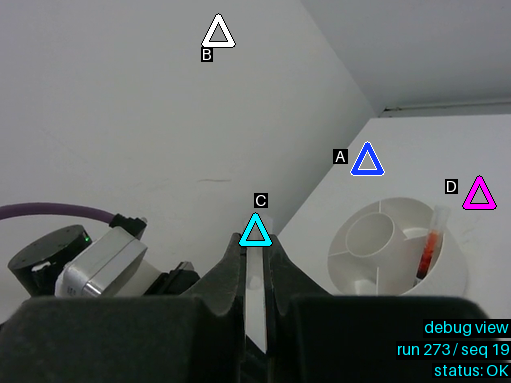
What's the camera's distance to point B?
Approximately 0.660 meters.

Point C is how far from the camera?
Approximately 0.140 meters.

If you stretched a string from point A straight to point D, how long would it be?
Approximately 0.252 meters.

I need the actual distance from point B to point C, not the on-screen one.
Approximately 0.633 meters.

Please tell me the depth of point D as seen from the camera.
Approximately 0.433 meters.

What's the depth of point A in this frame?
Approximately 0.662 meters.

